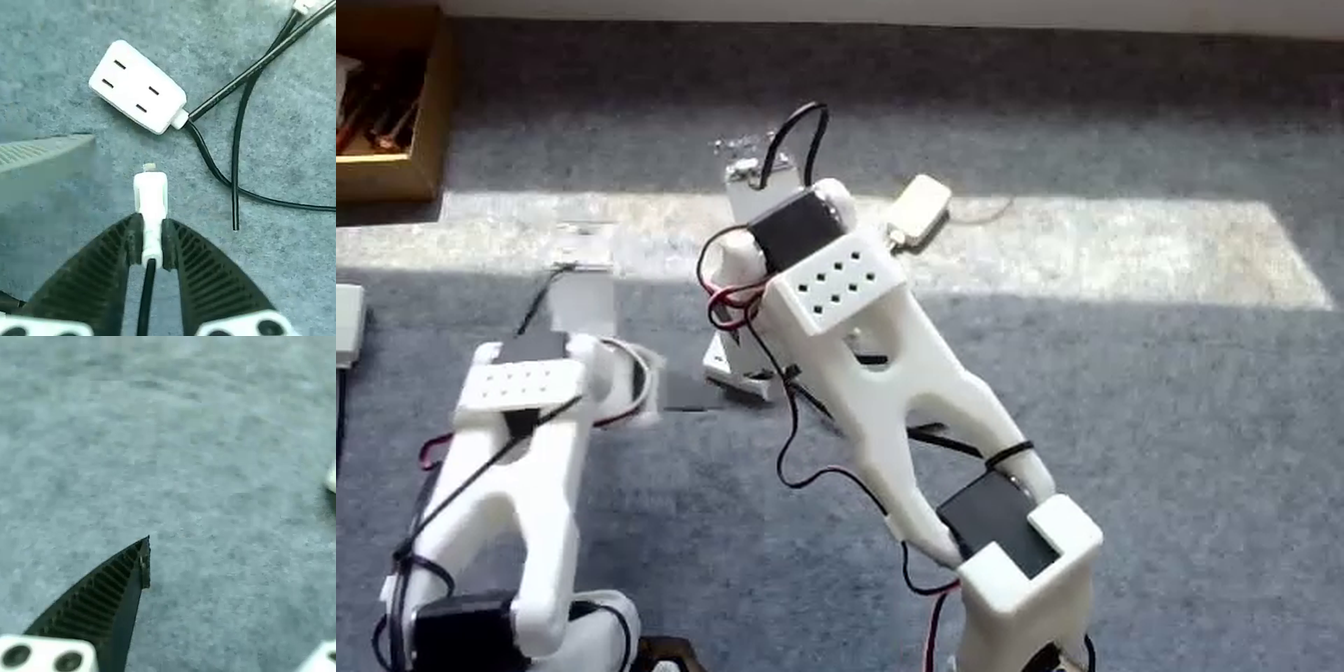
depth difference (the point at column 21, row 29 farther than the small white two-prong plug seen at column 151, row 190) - 1.5 inches
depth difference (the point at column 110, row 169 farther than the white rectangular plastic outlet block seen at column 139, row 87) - 1.4 inches
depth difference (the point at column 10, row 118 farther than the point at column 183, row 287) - 4.2 inches
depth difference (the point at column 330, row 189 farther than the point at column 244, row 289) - 4.5 inches
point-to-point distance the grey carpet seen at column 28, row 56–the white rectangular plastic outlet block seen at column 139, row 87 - 2.7 inches
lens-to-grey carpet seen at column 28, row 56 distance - 7.3 inches
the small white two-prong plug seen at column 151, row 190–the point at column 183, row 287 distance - 2.3 inches
